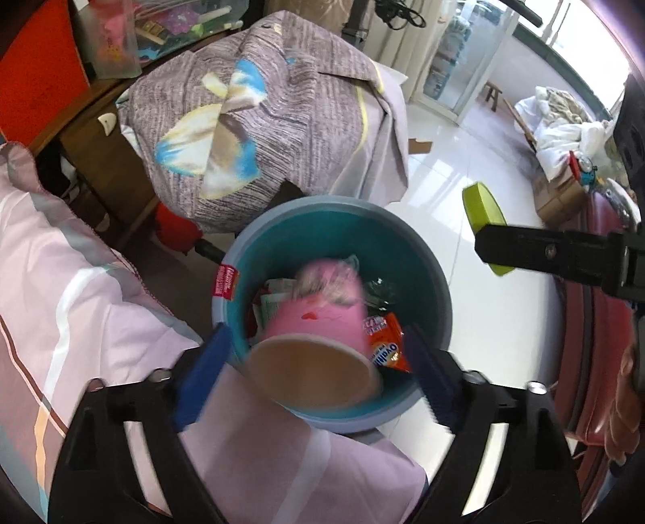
In this picture, how far from the camera is the point at <523, 233>? 7.3 cm
Judging from the image, how far is the point at <398, 223> from the point at <167, 162>? 26.3 cm
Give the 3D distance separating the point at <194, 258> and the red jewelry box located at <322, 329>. The camera can't see the red jewelry box from here.
Tell me if the point at <364, 275> is farther away than the teal waste bin located at <440, 290>. Yep
